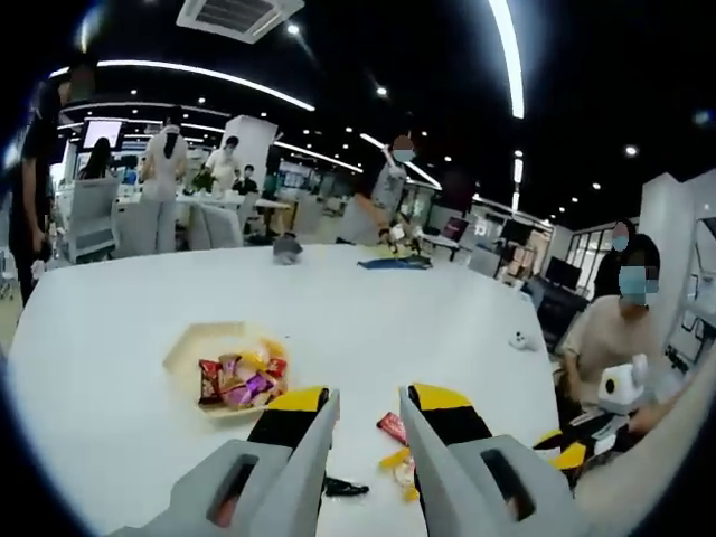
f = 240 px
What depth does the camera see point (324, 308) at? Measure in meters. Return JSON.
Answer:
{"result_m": 0.590}
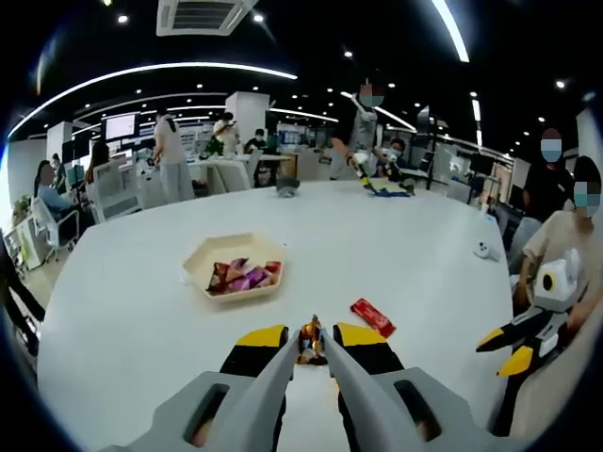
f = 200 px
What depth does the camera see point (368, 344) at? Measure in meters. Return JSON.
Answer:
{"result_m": 0.076}
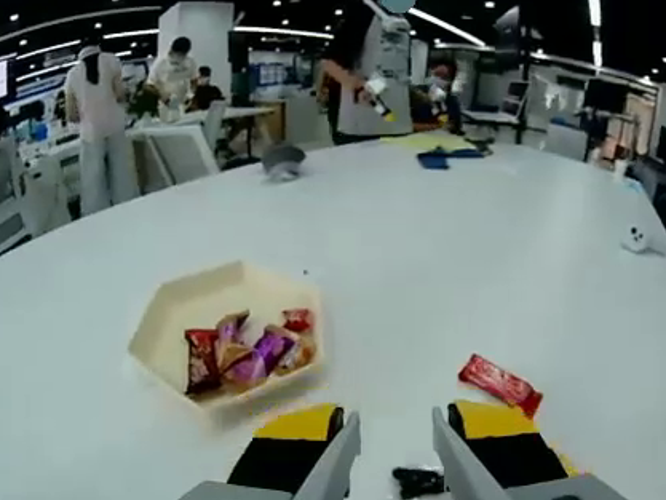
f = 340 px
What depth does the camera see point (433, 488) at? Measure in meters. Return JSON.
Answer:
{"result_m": 0.192}
